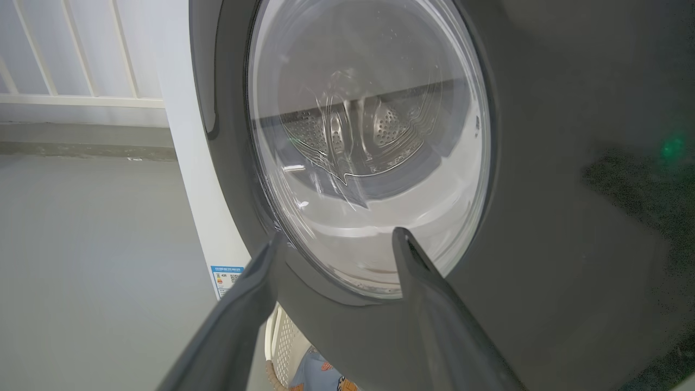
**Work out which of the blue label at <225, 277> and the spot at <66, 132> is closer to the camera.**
That's the blue label at <225, 277>.

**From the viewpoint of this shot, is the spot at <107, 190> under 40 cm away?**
No

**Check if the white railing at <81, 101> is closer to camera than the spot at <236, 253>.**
No

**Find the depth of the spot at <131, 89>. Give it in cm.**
The camera is 106.3 cm from the spot at <131, 89>.

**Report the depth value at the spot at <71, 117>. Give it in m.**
Depth: 1.165 m.

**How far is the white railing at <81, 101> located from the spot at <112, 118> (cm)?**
~14.0 cm

